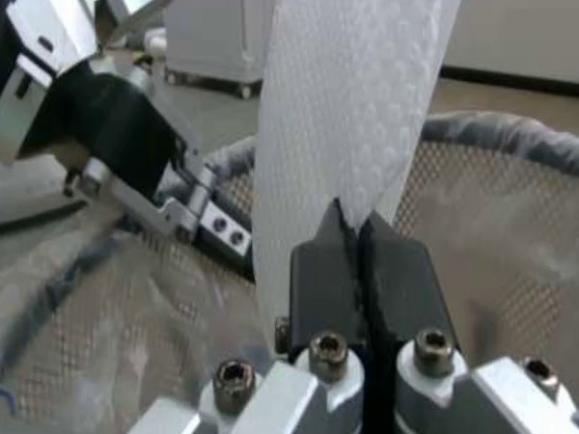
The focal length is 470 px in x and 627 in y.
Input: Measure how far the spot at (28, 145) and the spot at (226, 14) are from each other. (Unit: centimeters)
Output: approximately 201 centimeters
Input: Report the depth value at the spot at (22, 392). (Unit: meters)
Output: approximately 0.15 meters
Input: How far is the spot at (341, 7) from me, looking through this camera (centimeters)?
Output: approximately 15 centimeters
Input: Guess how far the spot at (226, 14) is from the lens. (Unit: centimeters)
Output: approximately 208 centimeters
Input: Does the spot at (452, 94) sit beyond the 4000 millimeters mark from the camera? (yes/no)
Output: no
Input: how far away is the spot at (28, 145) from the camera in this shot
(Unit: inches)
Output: approximately 7 inches
